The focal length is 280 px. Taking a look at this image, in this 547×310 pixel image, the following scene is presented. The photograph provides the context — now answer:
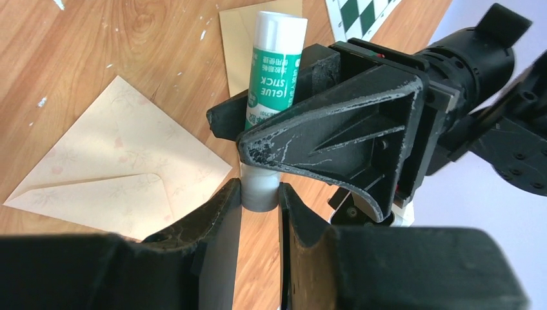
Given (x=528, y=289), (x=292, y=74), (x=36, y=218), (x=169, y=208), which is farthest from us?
(x=528, y=289)

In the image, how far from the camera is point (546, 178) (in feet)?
0.55

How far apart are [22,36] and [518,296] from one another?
0.736 feet

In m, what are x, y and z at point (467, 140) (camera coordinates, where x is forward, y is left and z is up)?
(0.194, -0.140, 0.009)

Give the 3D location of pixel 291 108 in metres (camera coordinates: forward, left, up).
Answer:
(0.113, -0.009, 0.018)

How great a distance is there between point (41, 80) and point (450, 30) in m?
0.77

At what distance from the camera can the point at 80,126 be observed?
19.4cm

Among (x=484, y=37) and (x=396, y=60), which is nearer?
(x=396, y=60)

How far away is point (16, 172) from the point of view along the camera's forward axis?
0.18 meters

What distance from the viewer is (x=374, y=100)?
11.3cm

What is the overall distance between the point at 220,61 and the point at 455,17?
65.4cm

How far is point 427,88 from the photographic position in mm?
122

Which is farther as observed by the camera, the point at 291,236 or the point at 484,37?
the point at 484,37

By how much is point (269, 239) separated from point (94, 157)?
327 mm

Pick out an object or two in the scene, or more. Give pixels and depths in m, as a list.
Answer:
- worktop (128, 39): 0.194 m
- glue stick (274, 72): 0.105 m

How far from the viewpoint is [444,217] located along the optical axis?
546 millimetres

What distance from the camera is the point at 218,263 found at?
85 millimetres

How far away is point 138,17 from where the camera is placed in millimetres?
193
